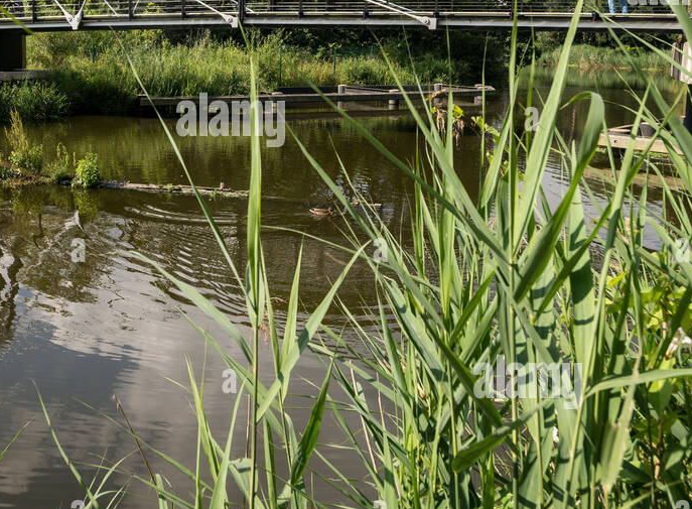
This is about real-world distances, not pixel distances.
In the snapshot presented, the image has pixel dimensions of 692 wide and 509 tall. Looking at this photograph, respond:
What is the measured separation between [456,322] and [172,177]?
9826 millimetres

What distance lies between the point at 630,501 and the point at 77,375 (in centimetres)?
375

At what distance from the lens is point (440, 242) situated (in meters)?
1.55

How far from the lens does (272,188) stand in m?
9.86

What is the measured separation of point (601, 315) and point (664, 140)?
38 centimetres

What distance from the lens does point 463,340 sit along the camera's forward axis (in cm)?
142

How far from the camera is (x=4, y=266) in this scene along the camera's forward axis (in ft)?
20.8

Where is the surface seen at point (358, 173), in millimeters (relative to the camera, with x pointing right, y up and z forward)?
(169, 1226, 11447)

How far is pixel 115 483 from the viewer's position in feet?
11.0

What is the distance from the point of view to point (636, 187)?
396 inches

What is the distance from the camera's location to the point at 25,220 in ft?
25.8

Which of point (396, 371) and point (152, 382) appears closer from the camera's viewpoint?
point (396, 371)

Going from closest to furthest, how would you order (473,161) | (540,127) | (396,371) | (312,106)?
(540,127) → (396,371) → (473,161) → (312,106)

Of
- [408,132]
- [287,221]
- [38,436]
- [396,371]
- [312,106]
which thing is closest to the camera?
[396,371]

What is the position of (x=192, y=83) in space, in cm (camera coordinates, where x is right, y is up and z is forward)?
(-386, 433, 1845)

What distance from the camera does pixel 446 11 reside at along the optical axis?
15858 mm

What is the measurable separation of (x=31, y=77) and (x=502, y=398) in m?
18.2

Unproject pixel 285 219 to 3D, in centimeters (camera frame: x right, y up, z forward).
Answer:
(-68, 40, 837)

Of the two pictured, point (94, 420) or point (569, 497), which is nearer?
point (569, 497)

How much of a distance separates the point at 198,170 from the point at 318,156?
256 cm

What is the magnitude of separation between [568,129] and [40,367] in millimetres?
9525

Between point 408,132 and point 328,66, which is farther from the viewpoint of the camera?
point 328,66

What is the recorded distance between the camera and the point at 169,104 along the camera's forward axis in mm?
17632
